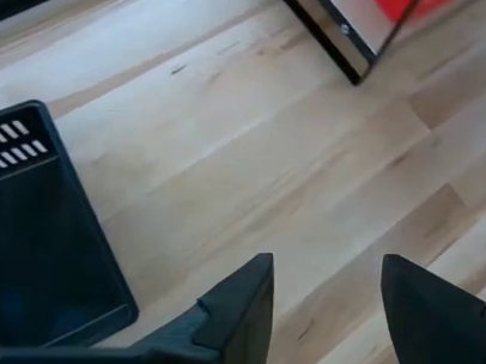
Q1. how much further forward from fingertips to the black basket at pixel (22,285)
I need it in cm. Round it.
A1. 14

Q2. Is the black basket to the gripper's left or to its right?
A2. left

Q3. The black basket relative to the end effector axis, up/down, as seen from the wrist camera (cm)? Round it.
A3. 9 down

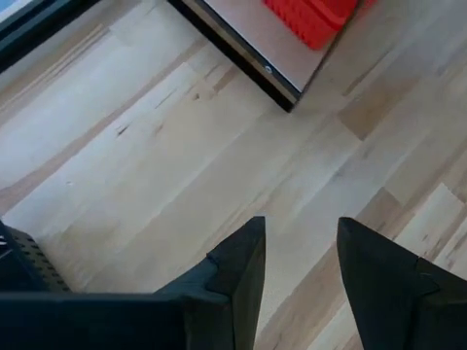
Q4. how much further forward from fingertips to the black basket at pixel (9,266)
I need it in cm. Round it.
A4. 12

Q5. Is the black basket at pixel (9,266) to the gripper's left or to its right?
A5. left

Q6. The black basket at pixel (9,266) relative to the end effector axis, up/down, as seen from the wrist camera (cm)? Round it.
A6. 10 down

